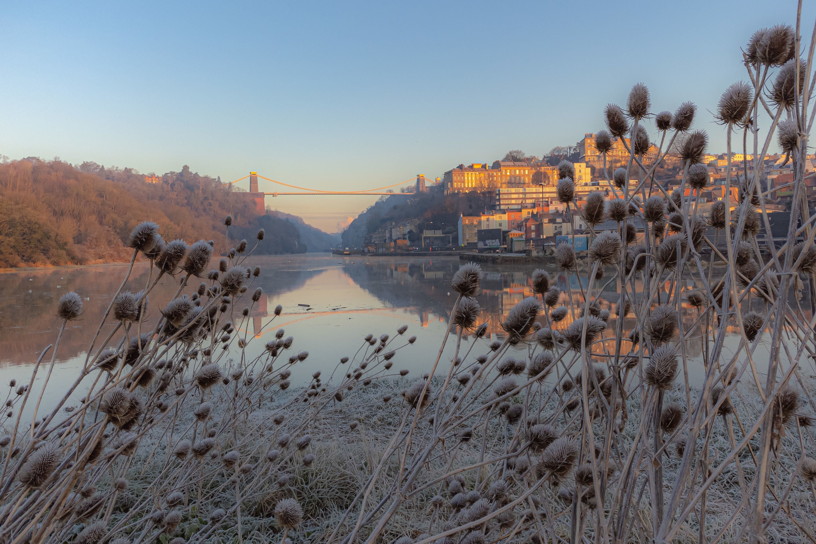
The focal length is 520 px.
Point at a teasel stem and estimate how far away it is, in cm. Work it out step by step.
Location: (111, 306)
Edges: (82, 367), (138, 250)
Apparent span = sqrt((138 - 82)**2 + (367 - 250)**2) = 130 px
Real span ~ 18.2 cm
Depth = focal length * real span / apparent span = 520 * 18.2 / 130 = 72.8 cm
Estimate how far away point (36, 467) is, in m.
0.707
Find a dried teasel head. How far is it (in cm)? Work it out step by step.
Location: (788, 84)
Edges: (779, 106), (800, 59)
Apparent span = sqrt((800 - 779)**2 + (106 - 59)**2) = 51 px
Real span ~ 7.3 cm
Depth = focal length * real span / apparent span = 520 * 7.3 / 51 = 74.4 cm
